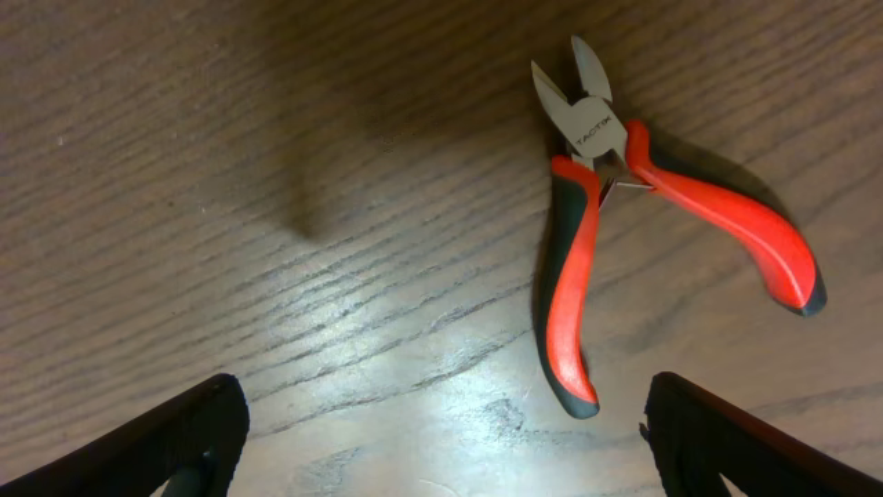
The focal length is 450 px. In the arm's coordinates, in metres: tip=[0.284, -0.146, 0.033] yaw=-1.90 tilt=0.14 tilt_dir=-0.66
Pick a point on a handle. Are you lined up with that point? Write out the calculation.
Handle: pixel (767, 235)
Going straight down, the gripper lands at: (430, 319)
Error right in the image ≈ 0.090 m
Error up in the image ≈ 0.030 m
Image right, in the arm's axes = (cos(yaw), sin(yaw)) = (cos(-1.90), sin(-1.90)) = (-0.323, -0.946)
Image up, in the arm's axes = (-sin(yaw), cos(yaw)) = (0.946, -0.323)
Move = error right · image right + error up · image up = 0.090 · (-0.323, -0.946) + 0.030 · (0.946, -0.323) = (-0.001, -0.095) m
Goal = tip + move = (0.284, -0.146) + (-0.001, -0.095) = (0.283, -0.241) m
Distance to move = √((-0.001)² + (-0.095)²) = 0.095 m
Lined up (within 0.02 m)? 0.095 ≥ 0.02, so no
